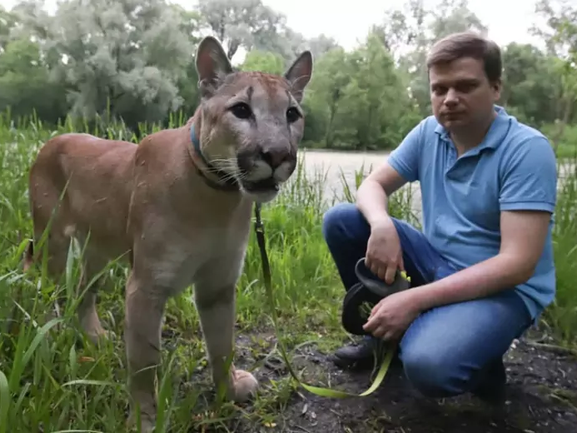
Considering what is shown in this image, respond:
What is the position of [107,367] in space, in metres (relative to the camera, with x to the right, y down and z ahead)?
(-0.45, 0.38, 1.36)

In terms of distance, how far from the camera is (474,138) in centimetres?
149

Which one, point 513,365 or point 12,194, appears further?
point 12,194

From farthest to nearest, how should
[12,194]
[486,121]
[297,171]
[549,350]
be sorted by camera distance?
1. [297,171]
2. [12,194]
3. [549,350]
4. [486,121]

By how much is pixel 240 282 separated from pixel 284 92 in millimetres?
1046

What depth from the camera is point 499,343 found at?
134 centimetres

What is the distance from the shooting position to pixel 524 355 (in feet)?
5.87

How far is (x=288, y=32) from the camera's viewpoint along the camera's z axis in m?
3.22

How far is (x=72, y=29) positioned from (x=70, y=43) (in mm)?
86

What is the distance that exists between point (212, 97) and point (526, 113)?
267 centimetres

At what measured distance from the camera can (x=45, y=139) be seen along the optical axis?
121 inches

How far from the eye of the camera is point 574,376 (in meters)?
1.64

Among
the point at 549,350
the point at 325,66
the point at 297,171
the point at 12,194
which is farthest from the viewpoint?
the point at 325,66

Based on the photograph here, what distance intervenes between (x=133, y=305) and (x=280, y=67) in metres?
1.67

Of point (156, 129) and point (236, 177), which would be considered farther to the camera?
point (156, 129)

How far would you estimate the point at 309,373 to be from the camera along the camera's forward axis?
1.66 meters

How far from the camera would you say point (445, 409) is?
147 cm

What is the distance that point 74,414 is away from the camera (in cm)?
115

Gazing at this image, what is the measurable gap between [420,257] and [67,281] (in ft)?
3.13

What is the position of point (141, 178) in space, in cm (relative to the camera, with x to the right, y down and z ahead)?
(-38, -10, 139)

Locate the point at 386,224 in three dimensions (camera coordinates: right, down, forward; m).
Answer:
(0.28, 0.02, 1.50)

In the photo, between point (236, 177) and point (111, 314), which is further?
point (111, 314)

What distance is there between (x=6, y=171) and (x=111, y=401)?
1.78 m
